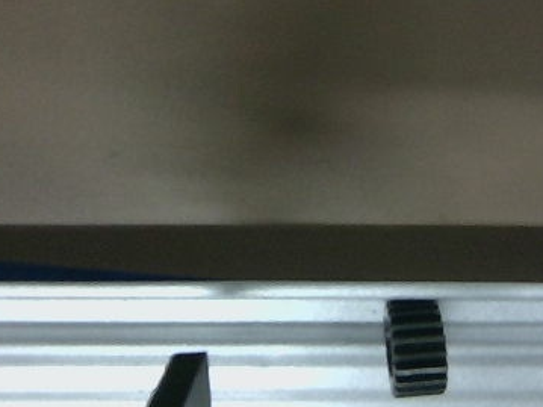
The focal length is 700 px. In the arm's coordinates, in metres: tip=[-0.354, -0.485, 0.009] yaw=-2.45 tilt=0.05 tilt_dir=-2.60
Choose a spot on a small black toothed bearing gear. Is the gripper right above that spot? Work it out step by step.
Small black toothed bearing gear: pixel (413, 320)
Spot straight below the gripper: (395, 367)
Gap right in the picture ~ 0.005 m
Gap up in the picture ~ 0.009 m
Picture right, in the arm's axes = (cos(yaw), sin(yaw)) = (cos(-2.45), sin(-2.45)) = (-0.770, -0.638)
Picture up, in the arm's axes = (-sin(yaw), cos(yaw)) = (0.638, -0.770)
Move = gap right * picture right + gap up * picture up = 0.005 * (-0.770, -0.638) + 0.009 * (0.638, -0.770) = (0.002, -0.010) m
New position = tip + move = (-0.354, -0.485) + (0.002, -0.010) = (-0.352, -0.495) m
Distance to move = sqrt(0.002**2 + (-0.010)**2) = 0.010 m
Lined up (within 0.02 m)? 0.010 < 0.02, so yes
